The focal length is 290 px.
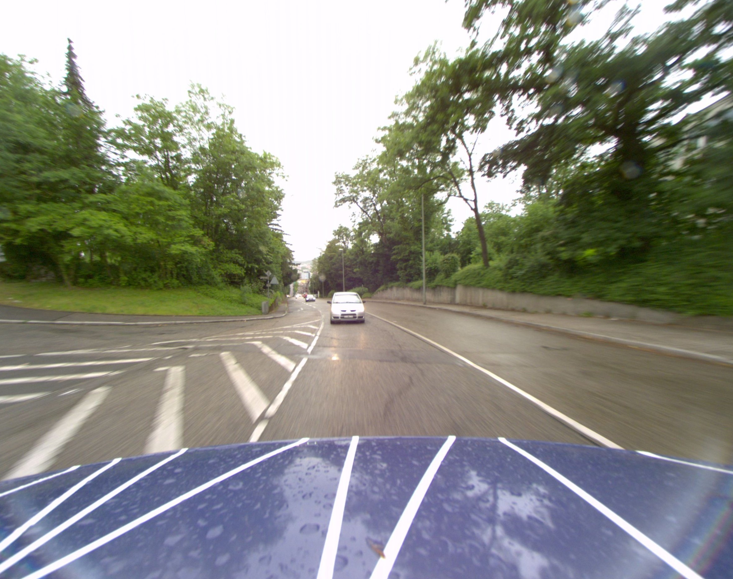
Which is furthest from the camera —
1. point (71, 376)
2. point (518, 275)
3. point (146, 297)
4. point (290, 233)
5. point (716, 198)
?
point (290, 233)

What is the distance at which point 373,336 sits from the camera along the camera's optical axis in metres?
9.84

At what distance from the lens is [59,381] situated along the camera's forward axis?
213 inches

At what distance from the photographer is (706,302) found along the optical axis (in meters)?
7.79

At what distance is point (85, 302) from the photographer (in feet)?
47.0

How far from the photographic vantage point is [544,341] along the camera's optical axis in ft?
27.0

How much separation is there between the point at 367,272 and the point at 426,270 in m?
19.3

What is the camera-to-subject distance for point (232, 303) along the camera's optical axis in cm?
2153

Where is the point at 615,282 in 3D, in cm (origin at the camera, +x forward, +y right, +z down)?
(1059, 890, -25)

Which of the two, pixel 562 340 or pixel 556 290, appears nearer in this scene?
pixel 562 340

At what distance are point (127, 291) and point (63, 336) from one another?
29.0 ft

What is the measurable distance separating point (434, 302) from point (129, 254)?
885 inches

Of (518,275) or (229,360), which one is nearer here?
(229,360)

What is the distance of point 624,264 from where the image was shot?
1072 cm

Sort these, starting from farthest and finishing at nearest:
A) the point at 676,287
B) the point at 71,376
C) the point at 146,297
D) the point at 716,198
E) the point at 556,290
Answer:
the point at 146,297
the point at 556,290
the point at 676,287
the point at 716,198
the point at 71,376

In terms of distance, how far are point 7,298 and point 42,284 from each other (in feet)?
10.6

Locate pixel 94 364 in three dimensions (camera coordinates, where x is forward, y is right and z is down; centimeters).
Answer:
(654, -651, 179)

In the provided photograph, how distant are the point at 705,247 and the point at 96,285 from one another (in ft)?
90.1

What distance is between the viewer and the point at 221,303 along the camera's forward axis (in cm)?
2054

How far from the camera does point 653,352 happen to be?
6.38 m

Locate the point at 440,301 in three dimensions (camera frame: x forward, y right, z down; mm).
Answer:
(24427, 6193, 1005)

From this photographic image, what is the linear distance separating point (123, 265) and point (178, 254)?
12.7ft

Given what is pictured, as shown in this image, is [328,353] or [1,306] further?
[1,306]
